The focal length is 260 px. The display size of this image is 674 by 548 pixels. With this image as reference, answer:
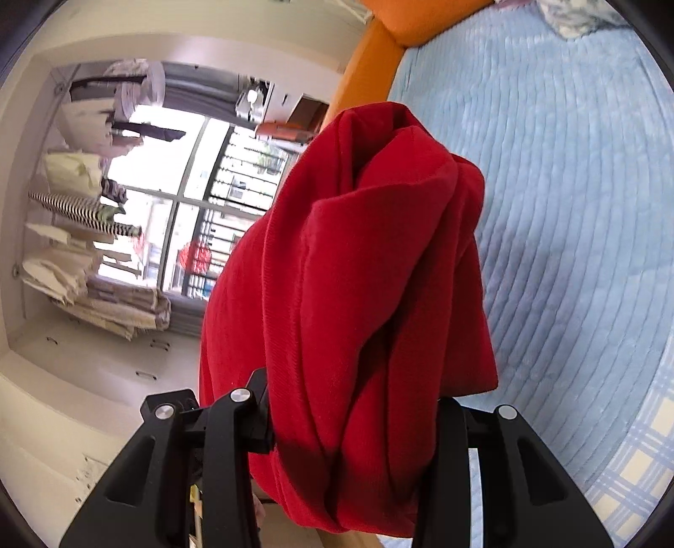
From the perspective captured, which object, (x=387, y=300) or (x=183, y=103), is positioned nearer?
(x=387, y=300)

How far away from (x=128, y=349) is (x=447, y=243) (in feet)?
7.187

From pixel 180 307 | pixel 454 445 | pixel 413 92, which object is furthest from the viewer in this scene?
pixel 180 307

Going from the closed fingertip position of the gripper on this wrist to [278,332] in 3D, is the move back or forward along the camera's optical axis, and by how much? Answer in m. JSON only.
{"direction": "back", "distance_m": 0.049}

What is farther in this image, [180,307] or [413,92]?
[180,307]

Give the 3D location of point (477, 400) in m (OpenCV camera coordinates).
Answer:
(0.163, 0.139, 0.245)

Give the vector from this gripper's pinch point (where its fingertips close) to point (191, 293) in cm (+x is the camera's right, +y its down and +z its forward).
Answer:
(-137.0, 9.2, 205.1)

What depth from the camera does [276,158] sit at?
7.326ft

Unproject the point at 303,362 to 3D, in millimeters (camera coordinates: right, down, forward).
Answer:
(-10, 25, 75)

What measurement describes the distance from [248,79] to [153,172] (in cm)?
115.6

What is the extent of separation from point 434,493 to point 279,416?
0.178ft

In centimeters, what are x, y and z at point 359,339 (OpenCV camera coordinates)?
(0.6, 1.6, 6.7)

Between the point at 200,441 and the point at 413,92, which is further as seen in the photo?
the point at 413,92

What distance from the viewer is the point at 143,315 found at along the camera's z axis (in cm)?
150.7

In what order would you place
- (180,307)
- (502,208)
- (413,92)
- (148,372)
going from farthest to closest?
(180,307) > (148,372) > (413,92) > (502,208)

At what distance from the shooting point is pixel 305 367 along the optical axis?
7.5cm

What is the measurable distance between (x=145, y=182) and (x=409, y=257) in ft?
8.432

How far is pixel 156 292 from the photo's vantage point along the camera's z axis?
174.7 centimetres

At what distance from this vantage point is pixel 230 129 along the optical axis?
1977 millimetres

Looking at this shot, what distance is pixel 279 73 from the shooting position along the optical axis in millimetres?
800

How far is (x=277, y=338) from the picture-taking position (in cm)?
8.0

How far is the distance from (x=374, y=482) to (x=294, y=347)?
0.171 feet

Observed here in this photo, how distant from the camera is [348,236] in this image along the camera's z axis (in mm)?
67

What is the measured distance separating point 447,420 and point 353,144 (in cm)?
10.3

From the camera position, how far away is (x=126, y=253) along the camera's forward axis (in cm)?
141.0

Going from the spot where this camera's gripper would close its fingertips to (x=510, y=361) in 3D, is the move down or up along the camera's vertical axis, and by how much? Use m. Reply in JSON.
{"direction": "down", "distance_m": 0.050}

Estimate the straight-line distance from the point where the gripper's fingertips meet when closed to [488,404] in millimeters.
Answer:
223
